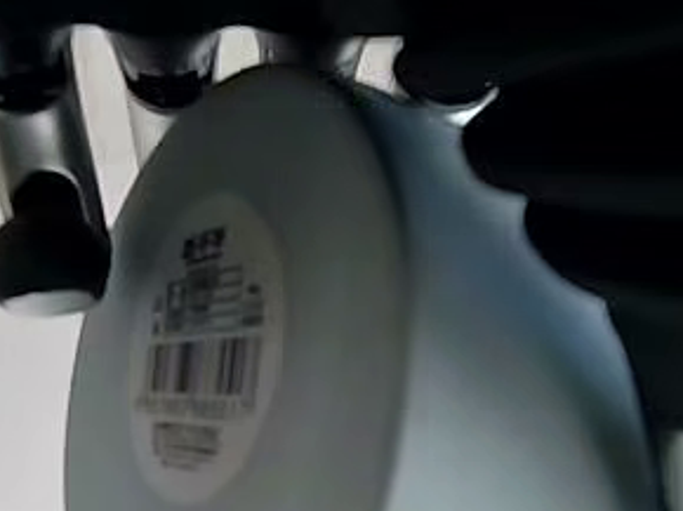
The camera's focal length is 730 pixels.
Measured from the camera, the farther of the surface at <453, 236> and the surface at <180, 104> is the surface at <180, 104>.
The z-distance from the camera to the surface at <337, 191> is 84mm.
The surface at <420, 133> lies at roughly 85mm from the camera.
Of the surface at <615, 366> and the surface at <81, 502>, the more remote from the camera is the surface at <81, 502>.
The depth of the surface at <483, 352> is 76mm.
